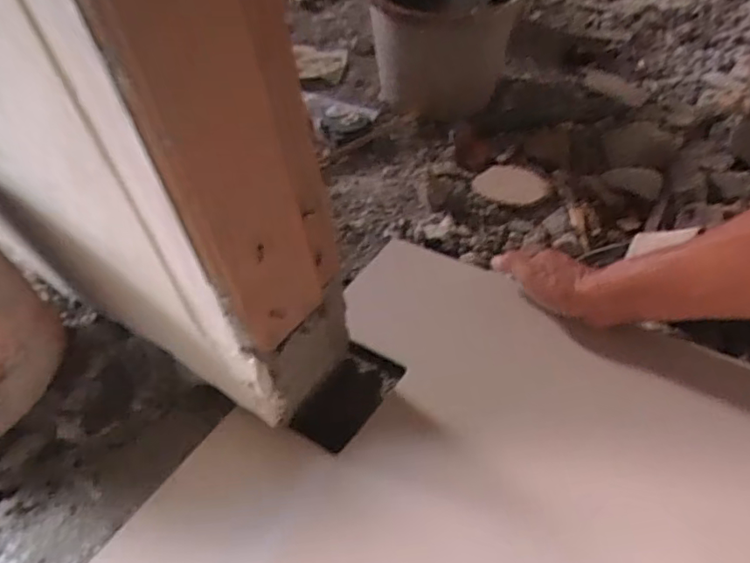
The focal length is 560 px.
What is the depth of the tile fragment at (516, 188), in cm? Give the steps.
Edges: (473, 179), (551, 192)
True size ≈ 11.0 cm
Size in pixels = √((551 − 473)² + (192 − 179)²) = 79 px
Distance = focal length × true size ÷ size in pixels = 560 × 11.0 ÷ 79 = 78.0 cm
